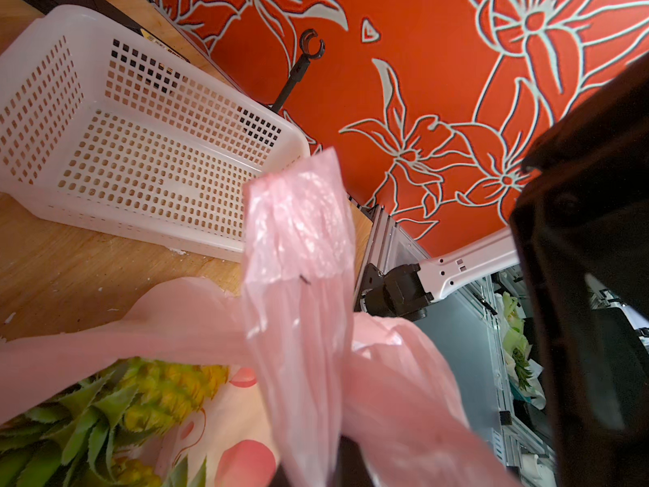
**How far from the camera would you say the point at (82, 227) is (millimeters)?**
310 millimeters, roughly.

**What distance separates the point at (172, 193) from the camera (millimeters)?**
405 millimeters or so.

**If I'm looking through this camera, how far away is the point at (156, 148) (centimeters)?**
It's 41.4 centimeters away.

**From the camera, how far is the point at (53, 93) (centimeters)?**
It's about 30.0 centimeters away.

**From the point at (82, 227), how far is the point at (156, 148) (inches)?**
Close to 6.3 inches.

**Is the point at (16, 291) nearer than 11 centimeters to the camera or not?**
no

